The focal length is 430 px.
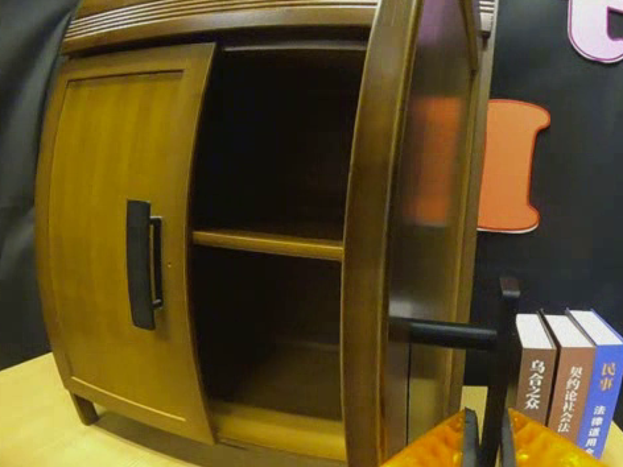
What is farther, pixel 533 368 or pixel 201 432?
pixel 201 432

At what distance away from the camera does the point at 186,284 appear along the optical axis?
0.452 meters

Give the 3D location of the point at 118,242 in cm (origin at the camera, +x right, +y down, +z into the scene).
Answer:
(-23.7, 1.4, 46.9)

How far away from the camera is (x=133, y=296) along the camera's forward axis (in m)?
0.439

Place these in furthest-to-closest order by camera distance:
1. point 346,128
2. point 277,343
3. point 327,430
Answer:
point 277,343
point 346,128
point 327,430

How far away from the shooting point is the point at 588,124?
0.743m

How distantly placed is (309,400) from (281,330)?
0.243m

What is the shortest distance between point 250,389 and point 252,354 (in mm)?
142

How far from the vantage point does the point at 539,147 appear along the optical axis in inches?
31.01

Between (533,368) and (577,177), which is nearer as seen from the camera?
(533,368)

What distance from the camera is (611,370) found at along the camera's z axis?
35.1cm

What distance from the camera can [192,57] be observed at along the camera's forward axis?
16.56 inches

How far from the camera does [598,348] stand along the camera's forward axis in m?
0.354

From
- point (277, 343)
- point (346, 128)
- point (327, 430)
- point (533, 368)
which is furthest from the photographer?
point (277, 343)

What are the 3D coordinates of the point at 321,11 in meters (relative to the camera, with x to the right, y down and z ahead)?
(-0.009, -0.245, 0.369)

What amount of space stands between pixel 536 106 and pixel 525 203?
250 mm

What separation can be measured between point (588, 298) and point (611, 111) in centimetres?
49.5

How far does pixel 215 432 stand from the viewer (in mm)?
496

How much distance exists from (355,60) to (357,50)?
0.042 m

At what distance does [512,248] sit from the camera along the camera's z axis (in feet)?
2.715

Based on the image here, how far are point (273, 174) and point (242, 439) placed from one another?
0.510 m

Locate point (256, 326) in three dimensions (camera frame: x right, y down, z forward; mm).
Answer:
(-121, 209, 843)

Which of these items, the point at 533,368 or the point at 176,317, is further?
the point at 176,317
